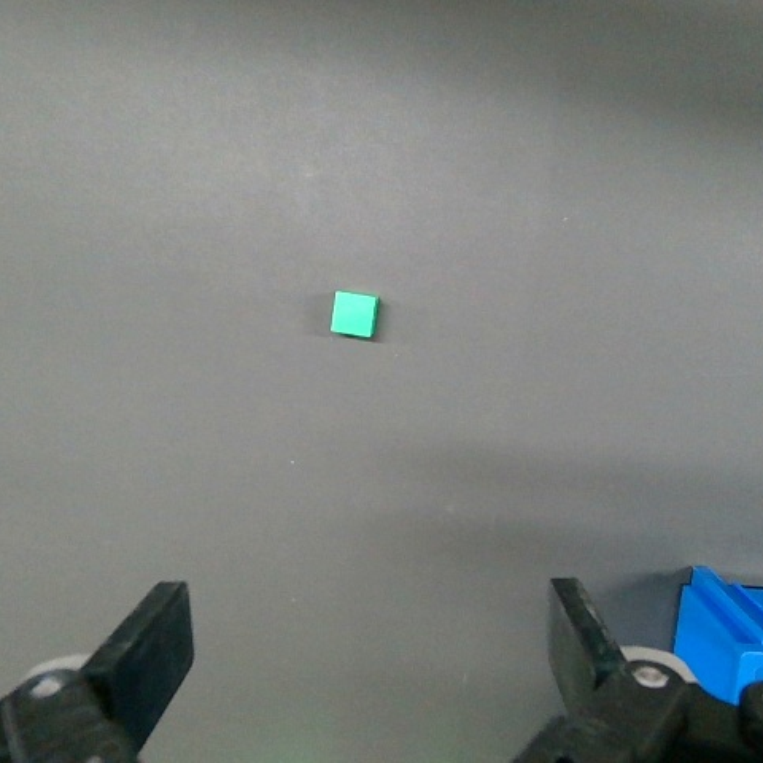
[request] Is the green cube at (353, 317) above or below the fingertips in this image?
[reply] above
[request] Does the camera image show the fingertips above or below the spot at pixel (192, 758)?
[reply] above
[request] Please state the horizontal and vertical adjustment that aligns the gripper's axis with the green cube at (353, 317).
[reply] left 41 mm, up 91 mm
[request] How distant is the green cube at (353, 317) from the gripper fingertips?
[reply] 409 mm
